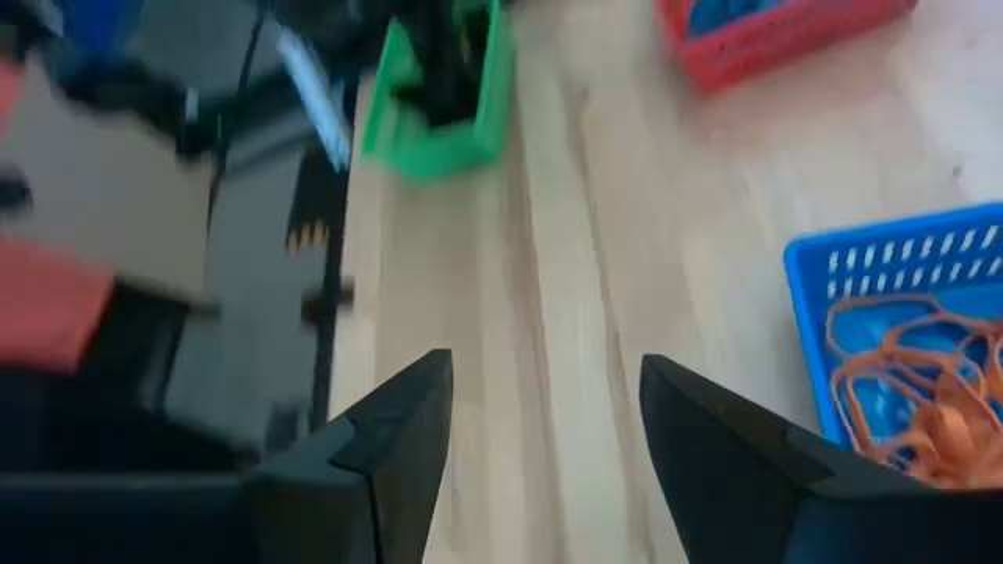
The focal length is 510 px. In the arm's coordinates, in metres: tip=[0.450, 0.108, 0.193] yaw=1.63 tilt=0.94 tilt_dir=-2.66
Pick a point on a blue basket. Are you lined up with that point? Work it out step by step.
Blue basket: at (928, 253)
Going straight down, the gripper lands at: (710, 471)
Error right in the picture ≈ 0.112 m
Error up in the picture ≈ 0.082 m
Picture right, in the arm's axes = (cos(yaw), sin(yaw)) = (cos(1.63), sin(1.63)) = (-0.059, 0.998)
Picture up, in the arm's axes = (-sin(yaw), cos(yaw)) = (-0.998, -0.059)
Move = error right × picture right + error up × picture up = 0.112 × (-0.059, 0.998) + 0.082 × (-0.998, -0.059) = (-0.088, 0.107) m
New position = tip + move = (0.450, 0.108) + (-0.088, 0.107) = (0.362, 0.215) m
Length of the move = √((-0.088)² + 0.107²) = 0.139 m
Lined up (within 0.02 m)? 0.139 ≥ 0.02, so no
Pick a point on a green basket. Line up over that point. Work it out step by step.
Green basket: at (427, 154)
Going straight down, the gripper lands at: (710, 471)
Error right in the picture ≈ -0.164 m
Error up in the picture ≈ 0.244 m
Picture right, in the arm's axes = (cos(yaw), sin(yaw)) = (cos(1.63), sin(1.63)) = (-0.059, 0.998)
Picture up, in the arm's axes = (-sin(yaw), cos(yaw)) = (-0.998, -0.059)
Move = error right × picture right + error up × picture up = -0.164 × (-0.059, 0.998) + 0.244 × (-0.998, -0.059) = (-0.234, -0.178) m
New position = tip + move = (0.450, 0.108) + (-0.234, -0.178) = (0.216, -0.070) m
Length of the move = √((-0.234)² + (-0.178)²) = 0.294 m
Lined up to begin with (within 0.02 m)? 0.294 ≥ 0.02, so no
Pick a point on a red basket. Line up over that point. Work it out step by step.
Red basket: at (789, 30)
Going straight down, the gripper lands at: (710, 471)
Error right in the picture ≈ 0.093 m
Error up in the picture ≈ 0.240 m
Picture right, in the arm's axes = (cos(yaw), sin(yaw)) = (cos(1.63), sin(1.63)) = (-0.059, 0.998)
Picture up, in the arm's axes = (-sin(yaw), cos(yaw)) = (-0.998, -0.059)
Move = error right × picture right + error up × picture up = 0.093 × (-0.059, 0.998) + 0.240 × (-0.998, -0.059) = (-0.245, 0.079) m
New position = tip + move = (0.450, 0.108) + (-0.245, 0.079) = (0.205, 0.187) m
Length of the move = √((-0.245)² + 0.079²) = 0.257 m
Lined up to begin with (within 0.02 m)? 0.257 ≥ 0.02, so no
